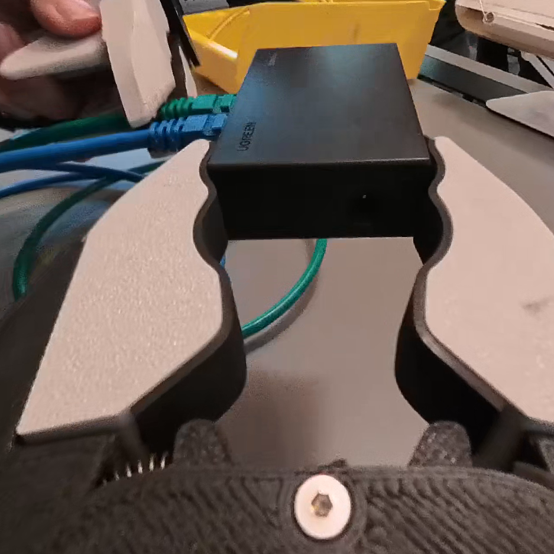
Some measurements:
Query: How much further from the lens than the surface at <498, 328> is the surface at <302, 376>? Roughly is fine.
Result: Roughly 15 cm.
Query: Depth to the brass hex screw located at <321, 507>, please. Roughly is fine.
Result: Roughly 6 cm.
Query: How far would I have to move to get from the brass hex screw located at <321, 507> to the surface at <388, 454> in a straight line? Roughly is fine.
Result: Roughly 15 cm.
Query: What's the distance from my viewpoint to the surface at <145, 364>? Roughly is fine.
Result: Roughly 7 cm.
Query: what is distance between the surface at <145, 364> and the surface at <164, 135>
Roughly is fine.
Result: Roughly 10 cm.
